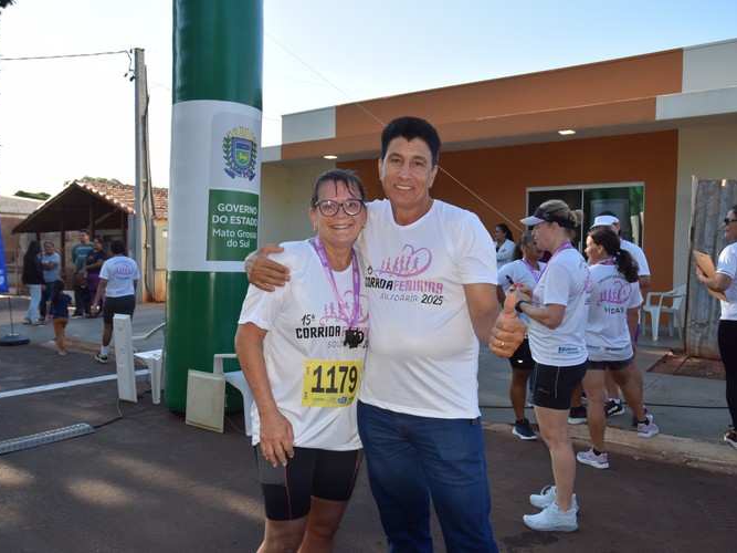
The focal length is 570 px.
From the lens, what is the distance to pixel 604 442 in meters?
5.14

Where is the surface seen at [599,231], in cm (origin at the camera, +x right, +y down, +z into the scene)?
(192, -37, 480)

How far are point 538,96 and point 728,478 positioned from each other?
30.7 feet

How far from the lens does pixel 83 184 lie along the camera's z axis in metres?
20.2

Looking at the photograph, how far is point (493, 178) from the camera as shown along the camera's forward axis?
12700mm

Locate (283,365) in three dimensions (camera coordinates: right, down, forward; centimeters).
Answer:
(-34, 35, 228)

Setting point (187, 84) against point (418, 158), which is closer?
point (418, 158)

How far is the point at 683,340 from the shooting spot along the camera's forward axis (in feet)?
29.5

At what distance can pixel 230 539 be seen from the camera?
11.3ft

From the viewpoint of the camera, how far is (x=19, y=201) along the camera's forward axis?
117ft

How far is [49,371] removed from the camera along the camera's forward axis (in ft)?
27.6

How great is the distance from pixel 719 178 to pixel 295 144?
895 centimetres

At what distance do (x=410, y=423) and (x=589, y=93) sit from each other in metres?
11.2

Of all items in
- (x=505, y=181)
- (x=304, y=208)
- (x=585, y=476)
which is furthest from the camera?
(x=304, y=208)

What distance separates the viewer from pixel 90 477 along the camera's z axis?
172 inches

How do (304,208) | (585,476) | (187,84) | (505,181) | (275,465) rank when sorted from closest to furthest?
(275,465) < (585,476) < (187,84) < (505,181) < (304,208)

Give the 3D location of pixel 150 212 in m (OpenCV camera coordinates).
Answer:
(-6.20, -1.81, 16.25)

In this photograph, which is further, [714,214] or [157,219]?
[157,219]

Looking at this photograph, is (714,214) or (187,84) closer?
(187,84)

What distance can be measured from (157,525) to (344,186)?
8.58 feet

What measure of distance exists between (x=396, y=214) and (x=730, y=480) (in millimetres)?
3826

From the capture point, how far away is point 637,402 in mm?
5066

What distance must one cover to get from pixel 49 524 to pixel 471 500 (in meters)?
2.88
